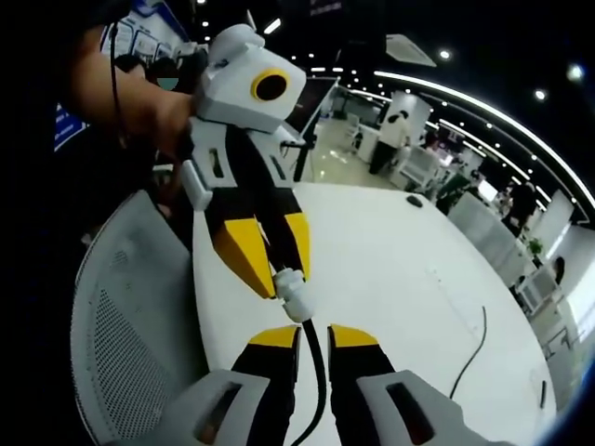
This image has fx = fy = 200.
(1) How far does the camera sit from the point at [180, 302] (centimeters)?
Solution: 25.7 cm
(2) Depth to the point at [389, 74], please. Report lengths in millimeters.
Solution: 3809 mm
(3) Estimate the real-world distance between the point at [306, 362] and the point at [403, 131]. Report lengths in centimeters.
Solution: 366.6 cm
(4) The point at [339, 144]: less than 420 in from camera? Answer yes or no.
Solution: yes
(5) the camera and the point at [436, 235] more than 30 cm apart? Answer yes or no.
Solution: yes
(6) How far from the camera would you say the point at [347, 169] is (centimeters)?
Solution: 342.3 cm
